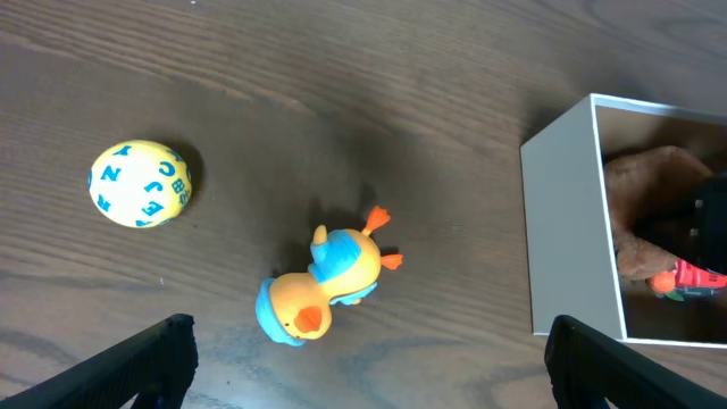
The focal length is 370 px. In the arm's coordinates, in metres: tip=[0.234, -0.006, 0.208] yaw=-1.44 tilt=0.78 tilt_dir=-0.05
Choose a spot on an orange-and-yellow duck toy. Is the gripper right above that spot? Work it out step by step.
Orange-and-yellow duck toy: pixel (297, 297)
Spot straight below the gripper: (320, 327)
Gap right in the picture: about -0.017 m
Gap up in the picture: about 0.020 m
Picture right, in the arm's axes = (cos(yaw), sin(yaw)) = (cos(-1.44), sin(-1.44)) = (0.130, -0.991)
Picture up, in the arm's axes = (-sin(yaw), cos(yaw)) = (0.991, 0.130)
Move = gap right * picture right + gap up * picture up = -0.017 * (0.130, -0.991) + 0.020 * (0.991, 0.130) = (0.018, 0.019) m
Target = tip + move = (0.234, -0.006) + (0.018, 0.019) = (0.252, 0.013) m
Distance to move = sqrt(0.018^2 + 0.019^2) = 0.026 m
Lined up (within 0.02 m)? 0.026 >= 0.02, so no
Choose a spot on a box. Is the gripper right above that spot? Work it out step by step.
Box: pixel (611, 125)
Spot straight below the gripper: (320, 327)
Gap right in the picture: about 0.245 m
Gap up in the picture: about 0.171 m
Picture right, in the arm's axes = (cos(yaw), sin(yaw)) = (cos(-1.44), sin(-1.44)) = (0.130, -0.991)
Picture up, in the arm's axes = (-sin(yaw), cos(yaw)) = (0.991, 0.130)
Move = gap right * picture right + gap up * picture up = 0.245 * (0.130, -0.991) + 0.171 * (0.991, 0.130) = (0.201, -0.221) m
Target = tip + move = (0.234, -0.006) + (0.201, -0.221) = (0.435, -0.227) m
Distance to move = sqrt(0.201^2 + (-0.221)^2) = 0.299 m
Lined up (within 0.02 m)? 0.299 >= 0.02, so no
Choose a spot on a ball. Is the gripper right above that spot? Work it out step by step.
Ball: pixel (140, 185)
Spot straight below the gripper: (320, 327)
Gap right in the picture: about -0.128 m
Gap up in the picture: about 0.091 m
Picture right, in the arm's axes = (cos(yaw), sin(yaw)) = (cos(-1.44), sin(-1.44)) = (0.130, -0.991)
Picture up, in the arm's axes = (-sin(yaw), cos(yaw)) = (0.991, 0.130)
Move = gap right * picture right + gap up * picture up = -0.128 * (0.130, -0.991) + 0.091 * (0.991, 0.130) = (0.074, 0.139) m
Target = tip + move = (0.234, -0.006) + (0.074, 0.139) = (0.308, 0.133) m
Distance to move = sqrt(0.074^2 + 0.139^2) = 0.157 m
Lined up (within 0.02 m)? 0.157 >= 0.02, so no
